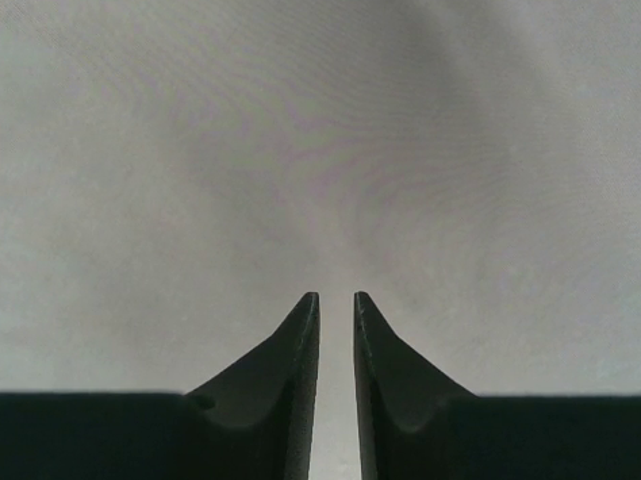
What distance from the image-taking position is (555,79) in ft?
0.511

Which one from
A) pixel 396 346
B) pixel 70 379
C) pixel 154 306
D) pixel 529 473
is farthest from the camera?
pixel 70 379

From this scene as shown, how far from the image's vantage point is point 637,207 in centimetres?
17.1

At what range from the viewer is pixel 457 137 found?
0.546 feet

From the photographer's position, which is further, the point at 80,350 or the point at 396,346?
the point at 80,350

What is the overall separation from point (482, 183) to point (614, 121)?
44mm

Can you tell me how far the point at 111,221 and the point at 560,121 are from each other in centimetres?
15.5

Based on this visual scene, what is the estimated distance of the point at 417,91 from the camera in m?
0.161

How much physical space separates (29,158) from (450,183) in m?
0.143

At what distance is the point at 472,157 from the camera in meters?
0.169

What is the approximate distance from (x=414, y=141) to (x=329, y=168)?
0.029 meters

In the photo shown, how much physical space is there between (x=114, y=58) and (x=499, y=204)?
0.132 metres

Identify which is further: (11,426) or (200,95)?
(200,95)

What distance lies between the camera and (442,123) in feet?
0.541

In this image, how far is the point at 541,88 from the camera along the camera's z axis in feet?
0.516

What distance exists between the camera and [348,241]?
18.7 cm

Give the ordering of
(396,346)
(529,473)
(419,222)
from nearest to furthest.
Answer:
(529,473)
(396,346)
(419,222)

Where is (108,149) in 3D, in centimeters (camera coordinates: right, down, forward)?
(-7.0, -3.0, 17.9)

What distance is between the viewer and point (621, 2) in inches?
5.68

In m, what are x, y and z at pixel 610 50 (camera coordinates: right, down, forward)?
(0.085, -0.055, 0.150)

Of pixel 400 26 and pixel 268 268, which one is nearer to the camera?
pixel 400 26

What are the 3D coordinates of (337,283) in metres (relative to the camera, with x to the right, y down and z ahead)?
(0.006, 0.016, 0.195)

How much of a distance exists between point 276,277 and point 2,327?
117 millimetres
